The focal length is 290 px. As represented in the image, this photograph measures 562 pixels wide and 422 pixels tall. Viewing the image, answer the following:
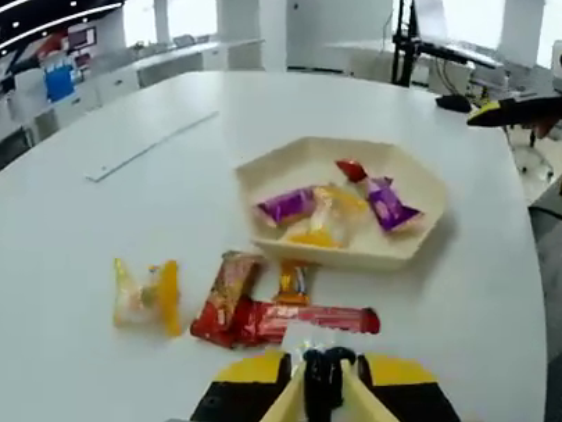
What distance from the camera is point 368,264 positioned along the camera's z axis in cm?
20.9

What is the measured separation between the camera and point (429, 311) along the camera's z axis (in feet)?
0.614

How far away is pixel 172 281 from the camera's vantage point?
19.2 centimetres

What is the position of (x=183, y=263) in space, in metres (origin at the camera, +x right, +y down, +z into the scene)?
(-0.088, 0.045, 0.250)

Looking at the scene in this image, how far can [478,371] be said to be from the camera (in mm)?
141

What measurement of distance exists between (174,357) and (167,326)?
0.076 ft

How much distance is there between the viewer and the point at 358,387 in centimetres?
7.4

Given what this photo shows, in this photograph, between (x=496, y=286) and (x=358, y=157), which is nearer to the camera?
(x=496, y=286)

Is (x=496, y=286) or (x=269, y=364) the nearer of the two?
(x=269, y=364)

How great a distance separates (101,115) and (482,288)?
100.2cm

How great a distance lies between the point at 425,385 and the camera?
70mm

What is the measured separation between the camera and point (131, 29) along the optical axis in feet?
15.162

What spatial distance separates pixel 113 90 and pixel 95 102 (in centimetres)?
18.9

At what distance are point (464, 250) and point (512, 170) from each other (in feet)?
0.815

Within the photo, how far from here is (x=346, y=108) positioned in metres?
0.568

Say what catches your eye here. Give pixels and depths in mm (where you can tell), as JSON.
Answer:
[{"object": "tray", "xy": [344, 190]}, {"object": "red bar", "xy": [308, 314], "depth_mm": 183}, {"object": "white table", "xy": [18, 308]}]

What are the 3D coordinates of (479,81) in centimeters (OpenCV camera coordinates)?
(260.1, -183.3, 302.4)
